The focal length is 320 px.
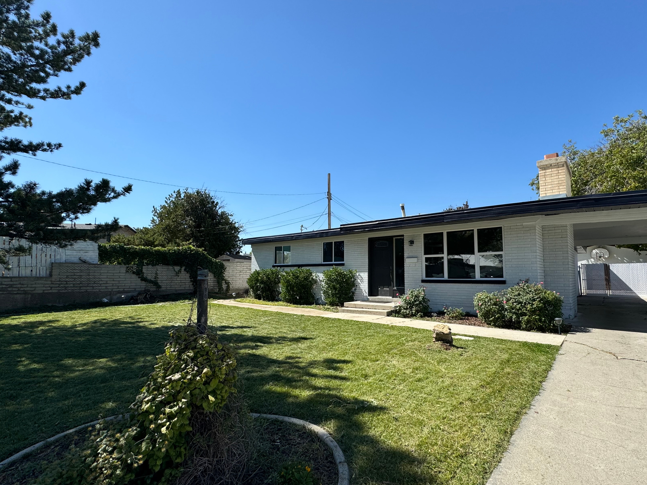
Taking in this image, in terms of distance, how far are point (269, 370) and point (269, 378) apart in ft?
1.11

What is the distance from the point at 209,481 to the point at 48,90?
981cm

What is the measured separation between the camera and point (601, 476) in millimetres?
2119

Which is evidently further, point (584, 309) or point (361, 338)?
point (584, 309)

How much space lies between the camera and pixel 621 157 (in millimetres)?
18157

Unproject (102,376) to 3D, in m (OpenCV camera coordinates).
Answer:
(-2.94, 1.81, 4.40)

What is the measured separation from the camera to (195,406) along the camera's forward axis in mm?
2130

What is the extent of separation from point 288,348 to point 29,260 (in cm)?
1149

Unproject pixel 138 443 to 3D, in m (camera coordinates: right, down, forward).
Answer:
(-1.10, 1.21, 1.94)

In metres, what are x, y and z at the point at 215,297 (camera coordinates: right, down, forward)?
(-5.39, 2.86, 16.49)

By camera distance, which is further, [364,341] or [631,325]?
[631,325]

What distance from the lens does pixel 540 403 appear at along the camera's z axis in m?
3.37

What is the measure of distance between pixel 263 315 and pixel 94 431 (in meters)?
7.94

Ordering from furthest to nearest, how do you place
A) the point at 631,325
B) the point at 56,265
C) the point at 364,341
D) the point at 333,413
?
the point at 56,265
the point at 631,325
the point at 364,341
the point at 333,413

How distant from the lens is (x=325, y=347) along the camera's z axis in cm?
584

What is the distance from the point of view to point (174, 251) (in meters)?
16.3

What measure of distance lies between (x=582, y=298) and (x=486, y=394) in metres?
16.0

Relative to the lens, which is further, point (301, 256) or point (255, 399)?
point (301, 256)

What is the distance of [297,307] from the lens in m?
12.1

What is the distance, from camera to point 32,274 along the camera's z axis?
472 inches

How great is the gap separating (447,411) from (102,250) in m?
15.5

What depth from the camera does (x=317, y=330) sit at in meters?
7.56

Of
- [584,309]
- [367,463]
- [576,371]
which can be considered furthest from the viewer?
[584,309]
